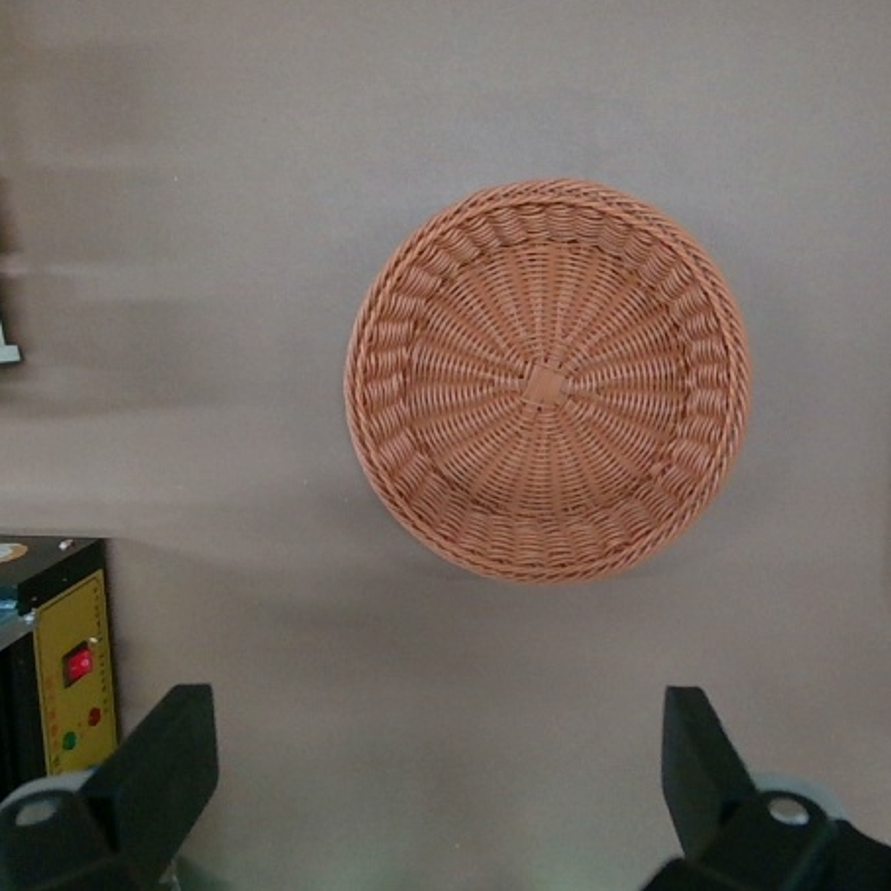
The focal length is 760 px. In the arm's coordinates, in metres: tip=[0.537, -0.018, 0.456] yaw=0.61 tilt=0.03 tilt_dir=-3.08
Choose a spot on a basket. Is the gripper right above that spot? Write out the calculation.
Basket: at (546, 379)
Going straight down, the gripper lands at: (499, 437)
Offset right in the picture ~ 0.037 m
Offset up in the picture ~ 0.045 m
Picture right, in the arm's axes = (cos(yaw), sin(yaw)) = (cos(0.61), sin(0.61)) = (0.820, 0.573)
Picture up, in the arm's axes = (-sin(yaw), cos(yaw)) = (-0.573, 0.820)
Move = offset right * picture right + offset up * picture up = 0.037 * (0.820, 0.573) + 0.045 * (-0.573, 0.820) = (0.005, 0.058) m
Goal = tip + move = (0.537, -0.018) + (0.005, 0.058) = (0.542, 0.040) m
Distance to move = sqrt(0.005**2 + 0.058**2) = 0.058 m
Lined up (within 0.02 m)? 0.058 >= 0.02, so no
